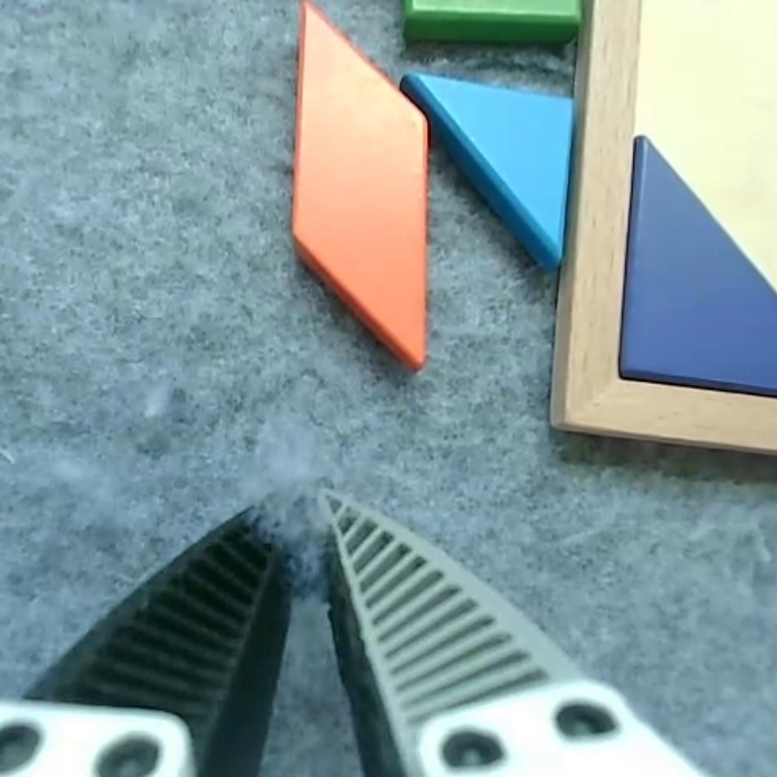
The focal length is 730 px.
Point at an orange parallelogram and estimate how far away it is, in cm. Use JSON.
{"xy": [361, 180], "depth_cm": 13.6}
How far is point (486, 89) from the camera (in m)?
0.14
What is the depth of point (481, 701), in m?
0.08
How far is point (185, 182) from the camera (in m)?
0.14
